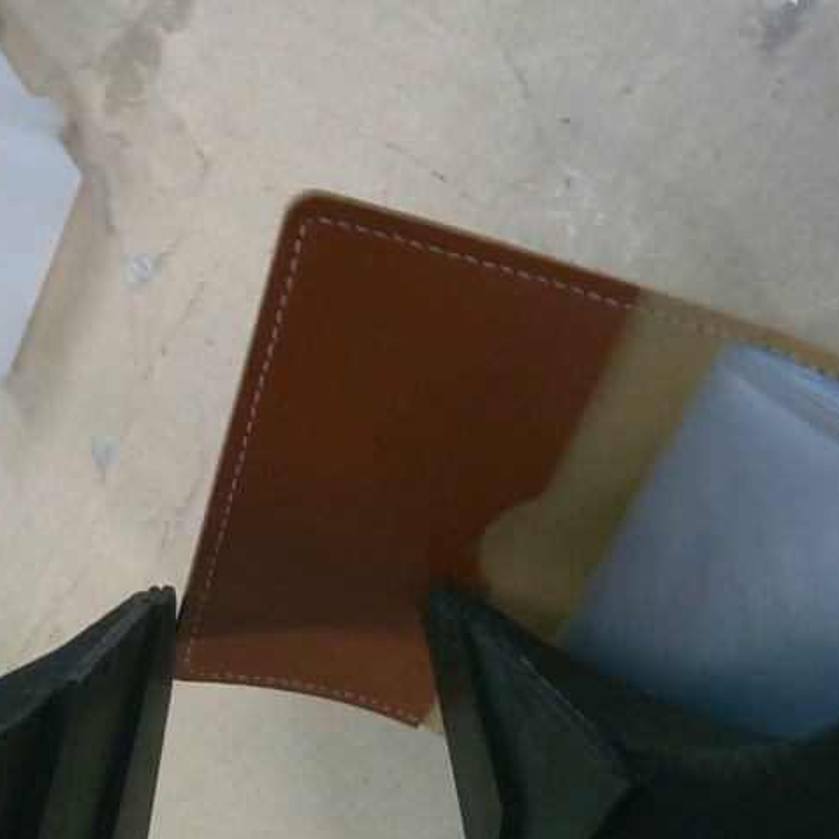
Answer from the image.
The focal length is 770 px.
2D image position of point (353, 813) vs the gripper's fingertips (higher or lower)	Lower
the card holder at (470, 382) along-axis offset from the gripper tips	0.3 in
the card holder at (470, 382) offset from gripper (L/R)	Right: 1.0 in
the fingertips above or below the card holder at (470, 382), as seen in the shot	Below
